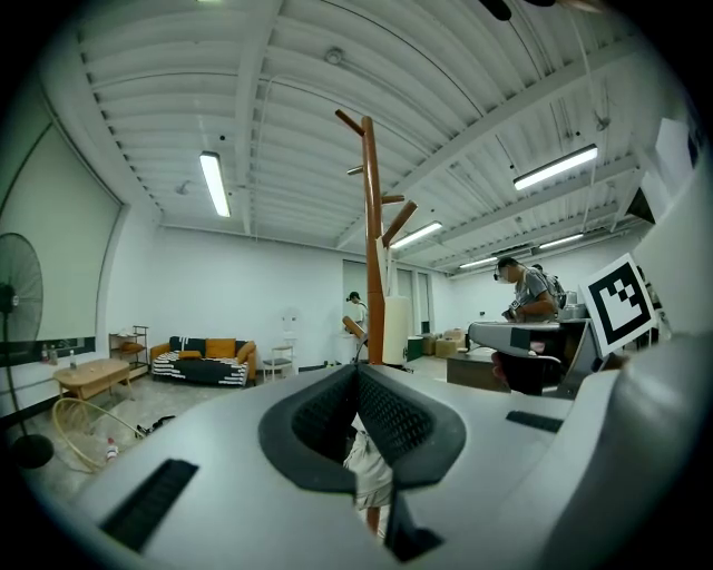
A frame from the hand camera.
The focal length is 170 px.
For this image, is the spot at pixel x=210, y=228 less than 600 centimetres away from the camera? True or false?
true
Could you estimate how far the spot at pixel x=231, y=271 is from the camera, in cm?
About 417.6 centimetres from the camera.
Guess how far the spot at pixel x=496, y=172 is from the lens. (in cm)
Approximately 239.2 centimetres.
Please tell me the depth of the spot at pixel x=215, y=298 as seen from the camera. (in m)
Roughly 3.865 metres from the viewpoint.
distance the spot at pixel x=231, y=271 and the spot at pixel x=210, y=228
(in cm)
I get 137.0 centimetres.
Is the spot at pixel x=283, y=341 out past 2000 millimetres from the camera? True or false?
true
